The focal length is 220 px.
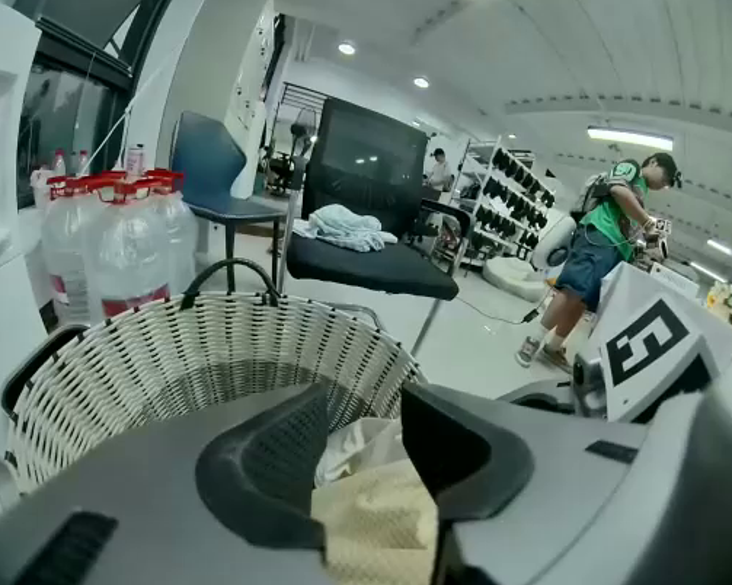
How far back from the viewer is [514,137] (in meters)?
3.388

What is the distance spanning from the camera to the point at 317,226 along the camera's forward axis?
0.586 metres

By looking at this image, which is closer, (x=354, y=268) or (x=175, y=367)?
(x=175, y=367)

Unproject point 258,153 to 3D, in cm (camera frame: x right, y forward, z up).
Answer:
(-123.1, 207.6, 157.3)

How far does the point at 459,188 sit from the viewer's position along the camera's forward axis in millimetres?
3097

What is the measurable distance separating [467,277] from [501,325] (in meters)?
1.210

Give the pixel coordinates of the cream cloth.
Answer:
(380, 526)

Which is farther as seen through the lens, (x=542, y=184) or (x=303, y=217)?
(x=542, y=184)

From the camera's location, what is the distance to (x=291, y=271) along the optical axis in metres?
0.454

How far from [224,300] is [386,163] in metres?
0.797

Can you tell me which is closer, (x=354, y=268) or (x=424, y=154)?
(x=354, y=268)

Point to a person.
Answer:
[607,249]

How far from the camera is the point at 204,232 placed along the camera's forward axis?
119.8cm

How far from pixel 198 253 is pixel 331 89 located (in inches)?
273.56

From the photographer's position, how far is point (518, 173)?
262.7 cm

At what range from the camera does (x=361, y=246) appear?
0.598 metres

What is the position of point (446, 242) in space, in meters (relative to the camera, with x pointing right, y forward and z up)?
(1.103, 2.880, 0.681)

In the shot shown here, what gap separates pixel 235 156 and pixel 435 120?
5.463 meters

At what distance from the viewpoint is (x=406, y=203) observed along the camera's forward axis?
852 mm
